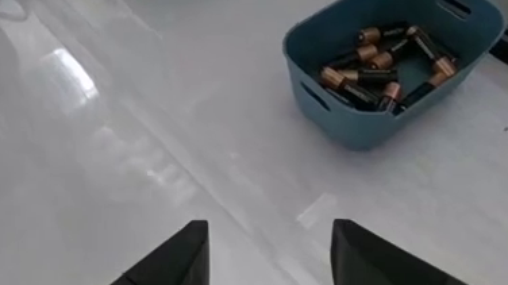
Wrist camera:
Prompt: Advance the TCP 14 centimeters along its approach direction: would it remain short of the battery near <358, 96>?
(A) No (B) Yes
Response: B

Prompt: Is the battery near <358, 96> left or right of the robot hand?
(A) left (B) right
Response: B

